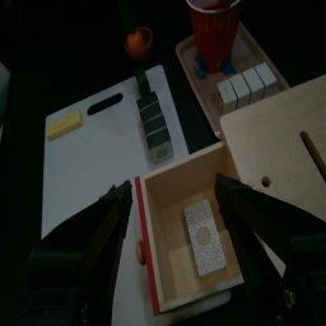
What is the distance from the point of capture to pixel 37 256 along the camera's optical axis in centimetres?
7.1

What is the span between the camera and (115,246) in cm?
11.4

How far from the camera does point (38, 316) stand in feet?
0.21

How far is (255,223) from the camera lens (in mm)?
94

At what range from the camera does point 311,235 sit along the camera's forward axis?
73mm

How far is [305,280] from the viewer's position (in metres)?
0.07

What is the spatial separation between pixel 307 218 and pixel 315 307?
27mm

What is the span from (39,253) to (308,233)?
0.10 m

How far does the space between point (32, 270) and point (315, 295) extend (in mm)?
97

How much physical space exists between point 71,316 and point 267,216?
8.0 centimetres

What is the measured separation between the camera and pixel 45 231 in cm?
35.5

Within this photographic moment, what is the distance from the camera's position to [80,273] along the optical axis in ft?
0.23

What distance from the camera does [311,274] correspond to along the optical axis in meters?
0.07

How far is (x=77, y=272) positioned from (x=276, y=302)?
0.08 m

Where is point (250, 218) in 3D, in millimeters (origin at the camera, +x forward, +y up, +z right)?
(98, -21, 42)

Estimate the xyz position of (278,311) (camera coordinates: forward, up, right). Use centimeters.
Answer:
(8.1, -4.6, 4.7)

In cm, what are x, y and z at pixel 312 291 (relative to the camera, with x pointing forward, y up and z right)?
(6.7, -3.3, 5.0)
